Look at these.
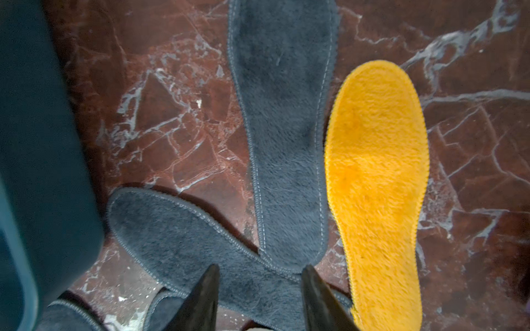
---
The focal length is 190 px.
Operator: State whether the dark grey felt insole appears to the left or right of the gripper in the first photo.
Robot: left
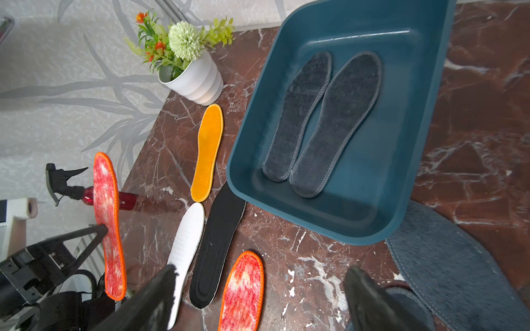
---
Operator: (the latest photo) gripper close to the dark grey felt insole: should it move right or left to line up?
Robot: right
